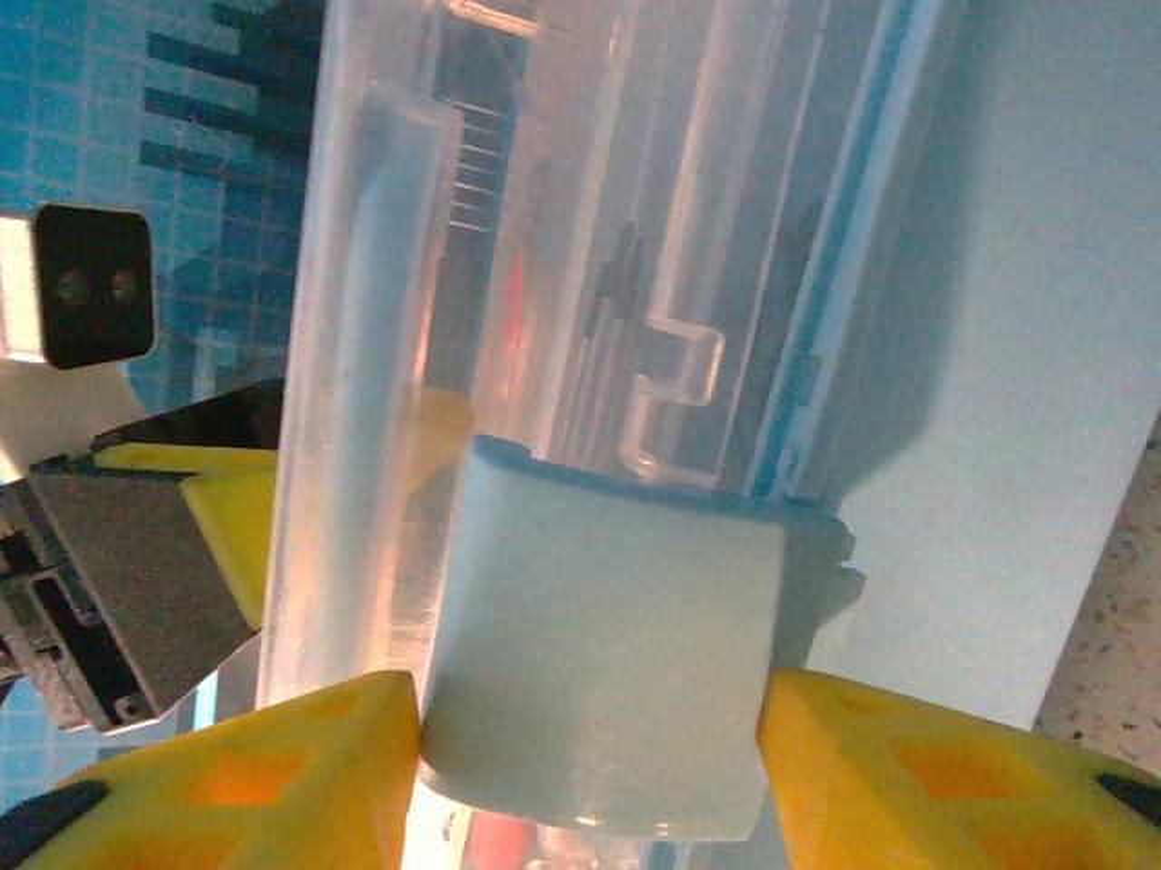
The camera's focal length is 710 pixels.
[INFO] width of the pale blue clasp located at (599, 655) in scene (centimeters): 4.2
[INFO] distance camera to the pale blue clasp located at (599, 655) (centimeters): 8.8
